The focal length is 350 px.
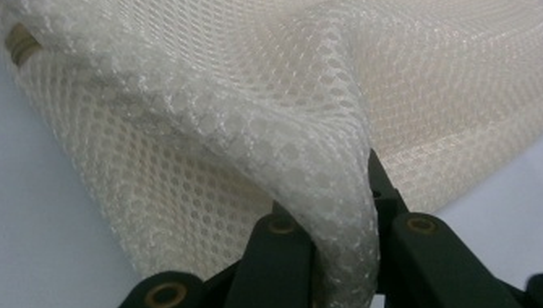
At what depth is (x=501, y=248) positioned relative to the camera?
0.181m

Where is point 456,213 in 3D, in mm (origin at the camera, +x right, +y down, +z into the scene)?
(98, 31, 180)

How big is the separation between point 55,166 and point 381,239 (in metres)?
0.139

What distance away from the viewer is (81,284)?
5.62 inches

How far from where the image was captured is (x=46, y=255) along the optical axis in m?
0.143

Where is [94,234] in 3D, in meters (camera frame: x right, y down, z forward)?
(-0.072, 0.033, 0.149)

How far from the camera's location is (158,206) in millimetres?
113

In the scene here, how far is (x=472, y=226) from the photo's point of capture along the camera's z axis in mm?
180

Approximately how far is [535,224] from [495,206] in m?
0.031

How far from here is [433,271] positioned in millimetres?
57

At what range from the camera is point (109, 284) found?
0.145 metres

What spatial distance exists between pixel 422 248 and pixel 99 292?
0.426ft

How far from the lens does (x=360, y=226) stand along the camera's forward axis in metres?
0.073

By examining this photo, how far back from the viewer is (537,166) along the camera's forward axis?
0.208 meters

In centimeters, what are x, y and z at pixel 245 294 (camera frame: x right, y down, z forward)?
(-0.4, 2.2, 5.6)

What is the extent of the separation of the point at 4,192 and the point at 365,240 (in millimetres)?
145
